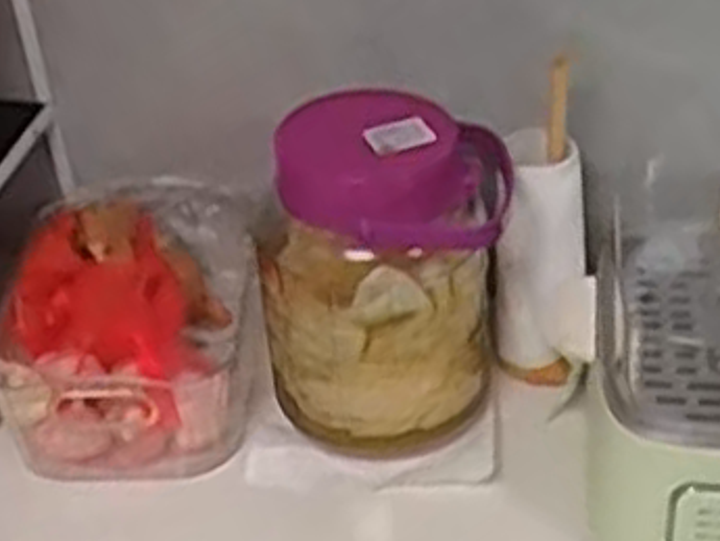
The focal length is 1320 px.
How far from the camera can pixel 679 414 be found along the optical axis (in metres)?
0.778

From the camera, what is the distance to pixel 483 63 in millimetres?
1007

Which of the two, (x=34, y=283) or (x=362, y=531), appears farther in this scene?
(x=34, y=283)

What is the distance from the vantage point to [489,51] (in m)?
0.999

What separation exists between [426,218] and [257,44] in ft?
1.072

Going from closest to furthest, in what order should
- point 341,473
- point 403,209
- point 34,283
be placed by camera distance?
point 403,209
point 341,473
point 34,283

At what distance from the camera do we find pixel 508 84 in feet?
3.317

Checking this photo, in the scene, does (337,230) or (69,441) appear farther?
(69,441)

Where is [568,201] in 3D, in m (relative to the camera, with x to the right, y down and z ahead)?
(0.143, -0.047, 0.897)

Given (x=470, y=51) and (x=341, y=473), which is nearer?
(x=341, y=473)

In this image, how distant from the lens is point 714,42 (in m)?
0.864

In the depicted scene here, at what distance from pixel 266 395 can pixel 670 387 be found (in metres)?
0.326

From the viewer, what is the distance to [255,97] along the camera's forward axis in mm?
1023

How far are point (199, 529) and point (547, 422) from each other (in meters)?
0.252

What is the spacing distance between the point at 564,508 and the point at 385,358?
0.184 metres

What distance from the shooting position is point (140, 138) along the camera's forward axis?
111.4 centimetres

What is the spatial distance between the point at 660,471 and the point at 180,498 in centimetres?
33.7

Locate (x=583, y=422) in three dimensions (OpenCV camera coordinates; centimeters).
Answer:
(15.9, 10.9, 92.9)

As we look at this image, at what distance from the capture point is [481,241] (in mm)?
814

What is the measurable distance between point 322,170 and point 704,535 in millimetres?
330

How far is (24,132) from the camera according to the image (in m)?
0.977

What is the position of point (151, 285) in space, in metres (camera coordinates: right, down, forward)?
(-0.147, 0.011, 0.954)

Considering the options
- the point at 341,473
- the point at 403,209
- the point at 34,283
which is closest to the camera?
the point at 403,209
